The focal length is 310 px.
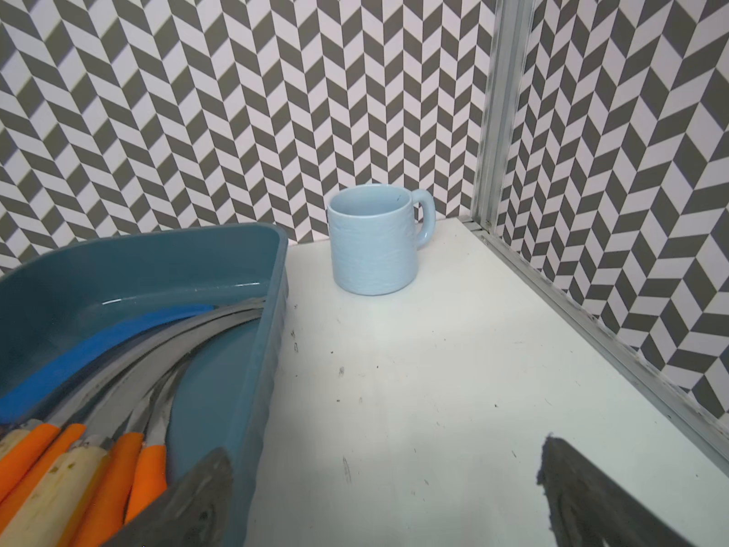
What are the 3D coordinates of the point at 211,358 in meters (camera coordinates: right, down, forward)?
(-0.132, 0.068, 0.257)

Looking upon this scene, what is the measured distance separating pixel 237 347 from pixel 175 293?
0.415 ft

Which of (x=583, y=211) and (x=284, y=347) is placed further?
(x=583, y=211)

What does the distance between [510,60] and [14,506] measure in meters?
0.61

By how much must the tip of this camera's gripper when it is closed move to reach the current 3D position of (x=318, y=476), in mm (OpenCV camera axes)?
(-31, 65, 94)

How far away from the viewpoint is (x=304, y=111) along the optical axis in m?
0.41

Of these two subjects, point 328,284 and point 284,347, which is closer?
point 284,347

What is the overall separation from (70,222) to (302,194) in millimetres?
304

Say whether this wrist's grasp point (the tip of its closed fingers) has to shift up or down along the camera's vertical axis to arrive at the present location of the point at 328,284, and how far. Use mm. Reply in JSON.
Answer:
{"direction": "up", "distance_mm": 41}

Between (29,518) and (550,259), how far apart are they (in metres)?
0.51

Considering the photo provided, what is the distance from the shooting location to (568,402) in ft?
0.76

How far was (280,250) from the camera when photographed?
0.26 metres

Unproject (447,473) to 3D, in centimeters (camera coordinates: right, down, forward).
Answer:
(5.1, 11.6, 19.1)

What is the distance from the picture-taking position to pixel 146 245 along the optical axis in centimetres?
31.8

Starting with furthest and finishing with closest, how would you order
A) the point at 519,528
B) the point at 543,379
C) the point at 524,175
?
the point at 524,175, the point at 543,379, the point at 519,528

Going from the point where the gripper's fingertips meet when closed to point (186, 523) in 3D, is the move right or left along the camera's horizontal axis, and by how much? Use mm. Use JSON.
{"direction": "left", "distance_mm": 49}

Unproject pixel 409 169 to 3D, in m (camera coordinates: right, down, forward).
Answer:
(0.070, -0.149, 0.482)

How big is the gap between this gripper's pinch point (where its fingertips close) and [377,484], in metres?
0.12

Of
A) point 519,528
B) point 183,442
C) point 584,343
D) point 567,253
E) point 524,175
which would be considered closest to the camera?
point 519,528

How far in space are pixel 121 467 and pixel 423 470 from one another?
7.30 inches

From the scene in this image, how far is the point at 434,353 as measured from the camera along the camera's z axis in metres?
0.27

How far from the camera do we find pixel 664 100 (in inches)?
10.67

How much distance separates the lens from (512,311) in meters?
0.32

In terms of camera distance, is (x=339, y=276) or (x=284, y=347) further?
(x=339, y=276)

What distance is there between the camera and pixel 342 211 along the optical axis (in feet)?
1.18

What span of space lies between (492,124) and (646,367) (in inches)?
13.51

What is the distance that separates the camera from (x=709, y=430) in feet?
0.76
